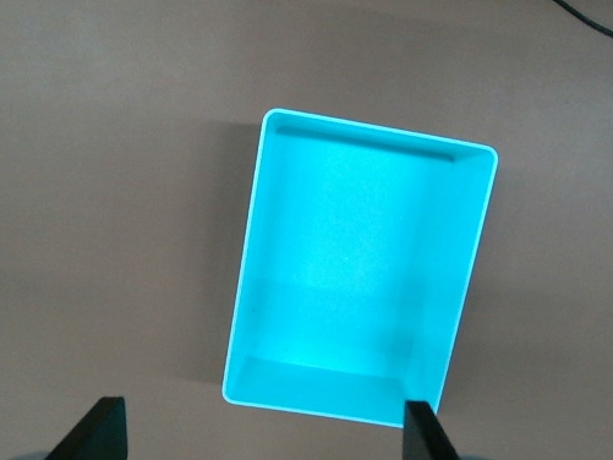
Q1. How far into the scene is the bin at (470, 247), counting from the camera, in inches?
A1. 20.1 inches

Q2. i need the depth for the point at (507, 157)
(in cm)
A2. 57.7 centimetres

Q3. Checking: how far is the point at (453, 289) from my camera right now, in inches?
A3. 21.1 inches

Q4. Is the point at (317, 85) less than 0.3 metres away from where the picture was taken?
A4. no

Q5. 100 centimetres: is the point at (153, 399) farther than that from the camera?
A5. no

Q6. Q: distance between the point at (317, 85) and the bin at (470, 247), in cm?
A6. 25.5 centimetres

